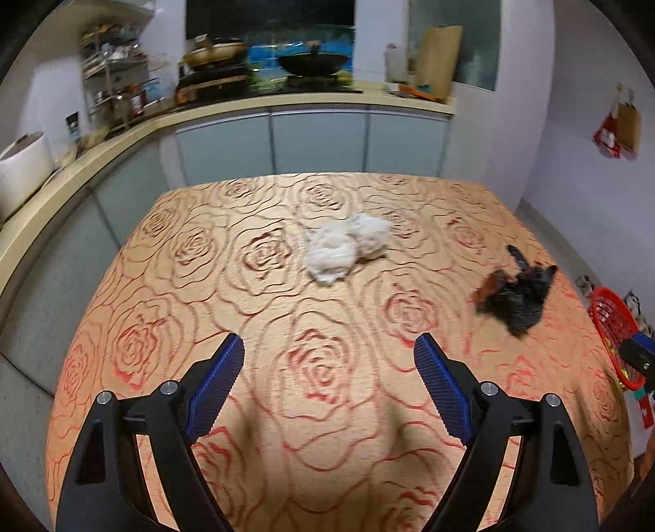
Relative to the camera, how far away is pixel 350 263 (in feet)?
0.778

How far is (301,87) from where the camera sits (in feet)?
2.894

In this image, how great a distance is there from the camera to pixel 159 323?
0.200 meters

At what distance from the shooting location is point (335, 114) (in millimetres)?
793

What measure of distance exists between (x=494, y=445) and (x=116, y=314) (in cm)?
31.6

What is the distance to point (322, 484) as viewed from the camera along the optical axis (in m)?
0.118

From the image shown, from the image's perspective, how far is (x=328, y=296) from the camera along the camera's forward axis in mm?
231

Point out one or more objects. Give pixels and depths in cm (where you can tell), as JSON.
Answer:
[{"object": "red basket", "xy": [614, 332]}, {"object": "black crumpled wad", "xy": [517, 295], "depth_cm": 18.1}]

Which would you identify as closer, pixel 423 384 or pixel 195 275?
pixel 423 384

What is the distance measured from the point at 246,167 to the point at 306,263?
79.4cm

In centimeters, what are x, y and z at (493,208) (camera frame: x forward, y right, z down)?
(36.9, 29.6, -11.3)

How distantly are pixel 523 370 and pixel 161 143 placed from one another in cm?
112.7

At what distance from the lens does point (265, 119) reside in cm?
75.8

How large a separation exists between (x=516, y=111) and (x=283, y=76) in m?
1.137

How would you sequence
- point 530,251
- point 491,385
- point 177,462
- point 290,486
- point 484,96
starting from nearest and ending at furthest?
point 177,462 < point 491,385 < point 290,486 < point 530,251 < point 484,96

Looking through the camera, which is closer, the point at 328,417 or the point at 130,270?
the point at 328,417

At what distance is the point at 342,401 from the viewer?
16.2 centimetres

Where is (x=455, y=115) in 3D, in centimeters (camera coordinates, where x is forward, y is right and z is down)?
(81.4, 53.9, -65.9)
